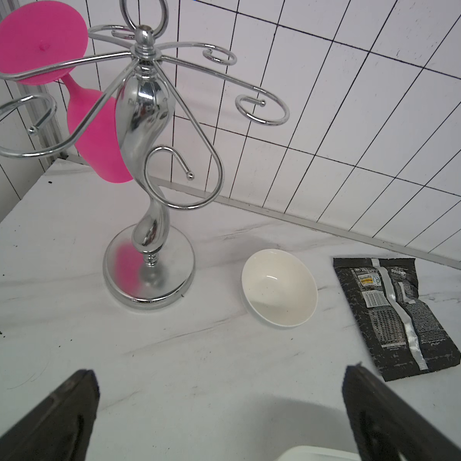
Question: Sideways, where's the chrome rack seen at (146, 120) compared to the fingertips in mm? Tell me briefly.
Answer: Something like 58 millimeters left.

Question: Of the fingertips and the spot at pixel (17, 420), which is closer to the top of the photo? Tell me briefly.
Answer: The fingertips are closer to the top edge than the spot at pixel (17, 420).

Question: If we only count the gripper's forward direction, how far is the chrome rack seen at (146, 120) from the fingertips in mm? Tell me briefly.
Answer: 181 millimeters forward.

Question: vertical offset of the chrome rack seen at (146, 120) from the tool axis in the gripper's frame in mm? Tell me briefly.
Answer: I'd say 67 millimeters up.

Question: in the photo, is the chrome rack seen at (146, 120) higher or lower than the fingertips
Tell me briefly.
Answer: In the photo, the chrome rack seen at (146, 120) appears higher than the fingertips.

